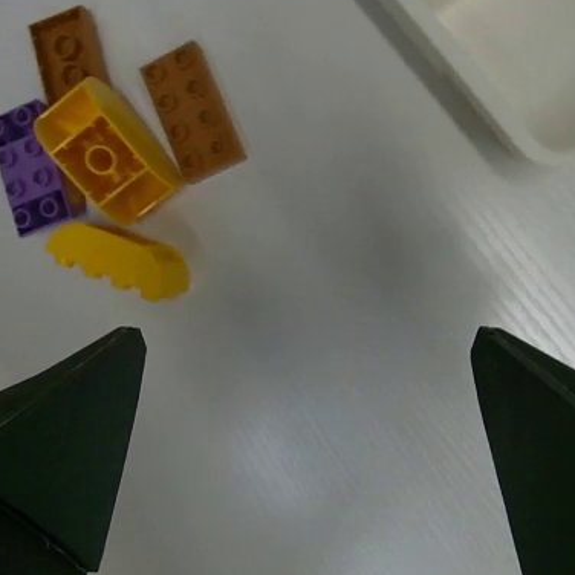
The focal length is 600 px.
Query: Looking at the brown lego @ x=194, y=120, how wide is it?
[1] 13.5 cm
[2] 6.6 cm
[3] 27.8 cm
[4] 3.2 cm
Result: [4] 3.2 cm
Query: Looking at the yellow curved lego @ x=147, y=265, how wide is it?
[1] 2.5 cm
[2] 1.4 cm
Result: [1] 2.5 cm
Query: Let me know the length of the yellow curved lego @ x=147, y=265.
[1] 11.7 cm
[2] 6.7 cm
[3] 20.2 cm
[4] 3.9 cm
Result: [2] 6.7 cm
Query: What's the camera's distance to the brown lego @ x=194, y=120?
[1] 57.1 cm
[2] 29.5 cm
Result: [2] 29.5 cm
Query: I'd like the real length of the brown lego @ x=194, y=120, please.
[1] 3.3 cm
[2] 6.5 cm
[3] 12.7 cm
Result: [2] 6.5 cm
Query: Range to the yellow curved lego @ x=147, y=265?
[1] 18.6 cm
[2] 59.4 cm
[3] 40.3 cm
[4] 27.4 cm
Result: [4] 27.4 cm
